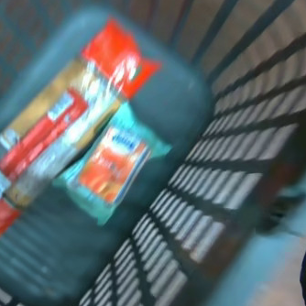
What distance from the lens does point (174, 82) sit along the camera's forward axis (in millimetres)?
386

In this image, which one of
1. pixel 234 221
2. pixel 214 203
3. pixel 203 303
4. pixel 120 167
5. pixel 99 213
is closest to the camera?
pixel 203 303

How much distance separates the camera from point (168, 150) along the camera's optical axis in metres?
0.372

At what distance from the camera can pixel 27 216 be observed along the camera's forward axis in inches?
14.43

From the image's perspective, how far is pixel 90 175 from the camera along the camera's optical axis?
33.4 centimetres

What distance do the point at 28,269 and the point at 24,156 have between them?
0.144 metres

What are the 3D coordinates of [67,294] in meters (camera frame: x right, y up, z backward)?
(-0.104, -0.172, -0.355)

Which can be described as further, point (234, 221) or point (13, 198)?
point (13, 198)

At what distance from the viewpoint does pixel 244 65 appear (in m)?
0.297

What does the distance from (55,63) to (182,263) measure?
29.9 centimetres

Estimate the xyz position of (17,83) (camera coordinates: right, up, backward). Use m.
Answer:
(-0.170, 0.088, -0.366)

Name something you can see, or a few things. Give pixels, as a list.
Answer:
- mesh basket (276, 125)

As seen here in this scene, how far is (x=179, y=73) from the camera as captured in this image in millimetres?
387

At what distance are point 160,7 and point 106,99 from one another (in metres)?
0.117

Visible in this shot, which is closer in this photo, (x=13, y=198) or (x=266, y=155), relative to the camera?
(x=266, y=155)

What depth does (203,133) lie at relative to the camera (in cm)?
37.2

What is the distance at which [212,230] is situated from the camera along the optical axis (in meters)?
0.181

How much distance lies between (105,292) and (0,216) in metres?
0.154
